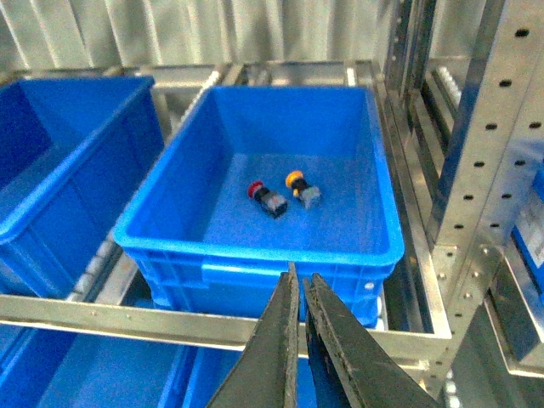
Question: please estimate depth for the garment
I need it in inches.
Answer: Not visible

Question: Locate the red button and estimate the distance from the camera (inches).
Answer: (x=257, y=191), 25.5 in

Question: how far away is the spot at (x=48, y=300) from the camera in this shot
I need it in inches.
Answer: 19.2 in

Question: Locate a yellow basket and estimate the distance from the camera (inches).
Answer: Yellow basket not found

